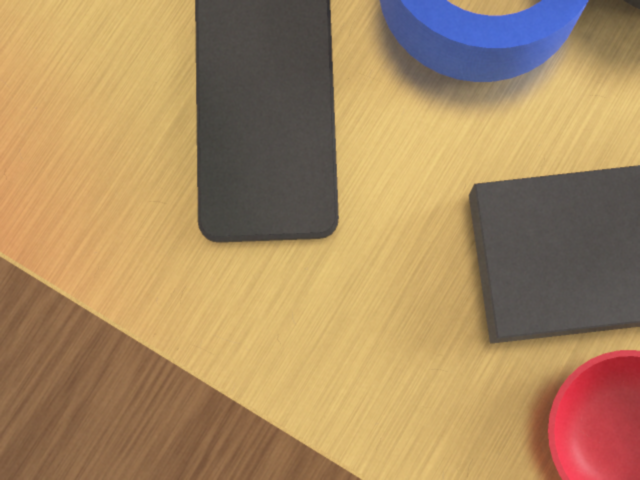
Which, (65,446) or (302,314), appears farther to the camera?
(65,446)

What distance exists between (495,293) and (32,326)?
0.791 meters

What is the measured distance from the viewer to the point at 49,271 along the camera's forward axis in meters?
0.552

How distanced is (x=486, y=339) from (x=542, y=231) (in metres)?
0.062

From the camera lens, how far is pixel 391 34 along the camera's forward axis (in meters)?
0.575

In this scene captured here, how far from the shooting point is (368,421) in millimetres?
535

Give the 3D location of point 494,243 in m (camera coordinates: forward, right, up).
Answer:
(0.527, 0.085, -0.002)

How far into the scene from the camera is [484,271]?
1.747 feet

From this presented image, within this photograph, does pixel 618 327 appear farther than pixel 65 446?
No

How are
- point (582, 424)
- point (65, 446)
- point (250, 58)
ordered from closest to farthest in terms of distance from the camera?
1. point (582, 424)
2. point (250, 58)
3. point (65, 446)

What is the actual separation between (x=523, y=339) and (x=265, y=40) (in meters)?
0.204

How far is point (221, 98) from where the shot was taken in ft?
1.840

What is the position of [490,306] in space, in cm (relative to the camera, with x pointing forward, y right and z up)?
(52.6, 8.3, -3.2)

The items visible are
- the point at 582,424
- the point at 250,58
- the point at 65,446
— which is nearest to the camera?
the point at 582,424

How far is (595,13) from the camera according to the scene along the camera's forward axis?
1.891 ft

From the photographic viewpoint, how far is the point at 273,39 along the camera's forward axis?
0.567 metres

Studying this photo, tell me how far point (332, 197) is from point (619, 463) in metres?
0.193

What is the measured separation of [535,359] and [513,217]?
0.239ft

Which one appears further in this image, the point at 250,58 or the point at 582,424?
the point at 250,58

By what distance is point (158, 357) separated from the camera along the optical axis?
1.189m

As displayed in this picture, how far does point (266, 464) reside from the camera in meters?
1.164

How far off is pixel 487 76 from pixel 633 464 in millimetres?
209

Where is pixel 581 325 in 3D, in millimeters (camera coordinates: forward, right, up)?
(518, 126, -41)
